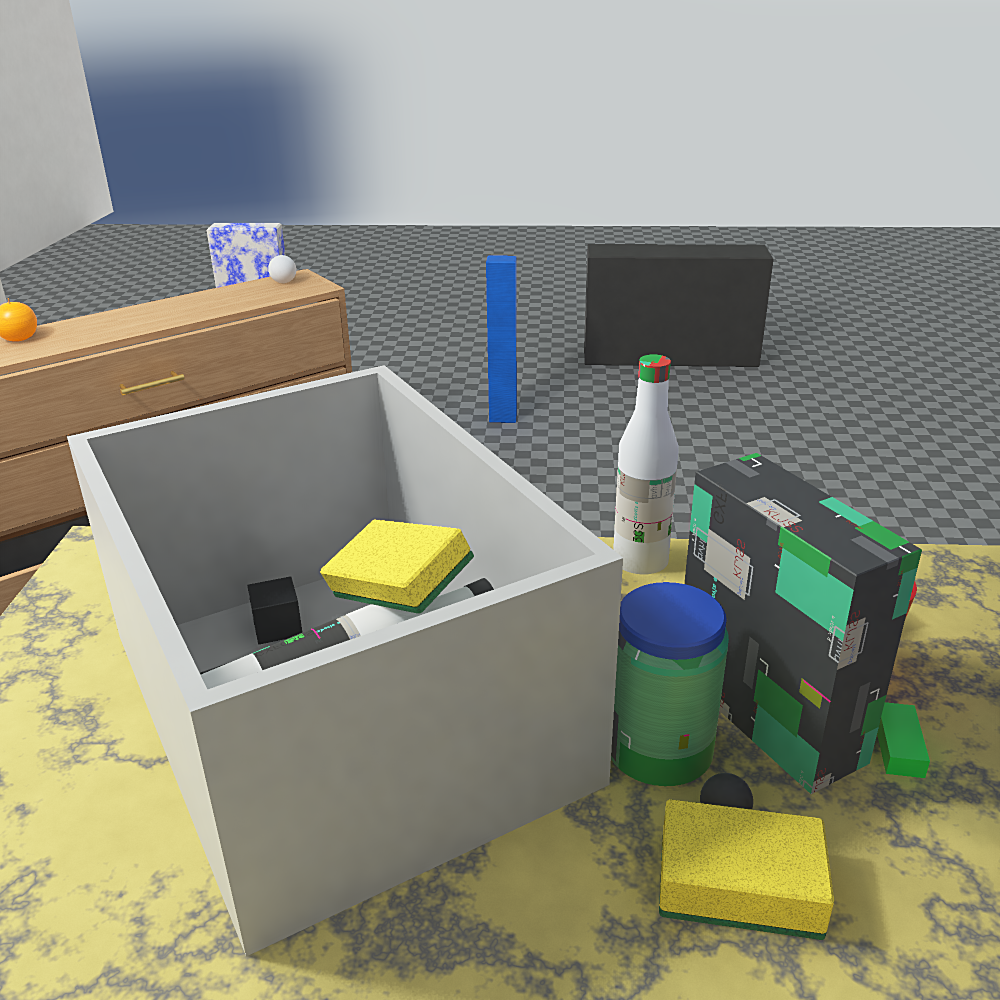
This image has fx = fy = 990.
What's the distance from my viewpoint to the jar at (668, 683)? Around 0.733 meters
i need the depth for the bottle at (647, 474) Around 0.988 meters
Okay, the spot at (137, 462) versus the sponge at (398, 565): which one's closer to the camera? The sponge at (398, 565)
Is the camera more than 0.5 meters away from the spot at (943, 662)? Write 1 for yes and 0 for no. 1
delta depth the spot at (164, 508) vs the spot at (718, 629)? Around 0.183 meters
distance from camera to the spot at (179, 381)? Around 1.881 meters
